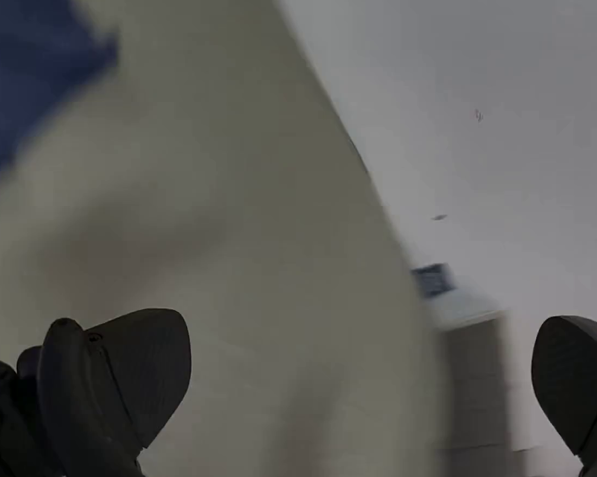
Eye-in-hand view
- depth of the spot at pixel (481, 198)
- 40.8 in
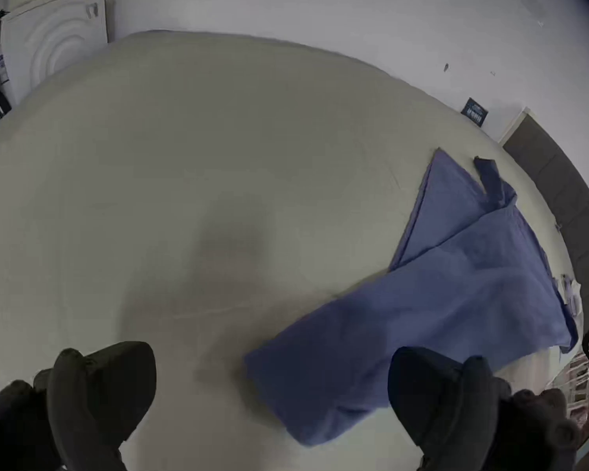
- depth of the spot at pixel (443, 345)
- 5.8 in
